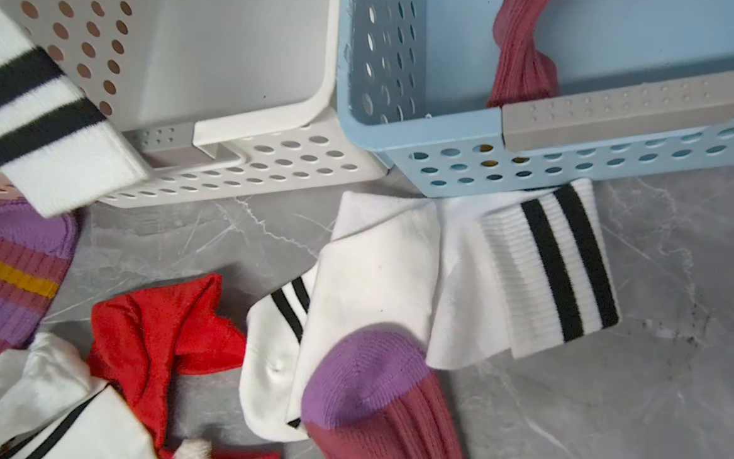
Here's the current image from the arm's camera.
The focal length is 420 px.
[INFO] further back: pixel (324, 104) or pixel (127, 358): pixel (127, 358)
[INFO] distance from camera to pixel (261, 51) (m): 0.326
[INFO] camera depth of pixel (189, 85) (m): 0.342
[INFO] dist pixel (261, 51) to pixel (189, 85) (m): 0.058
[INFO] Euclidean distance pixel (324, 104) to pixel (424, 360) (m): 0.119
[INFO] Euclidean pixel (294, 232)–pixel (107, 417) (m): 0.141
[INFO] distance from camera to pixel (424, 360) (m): 0.206
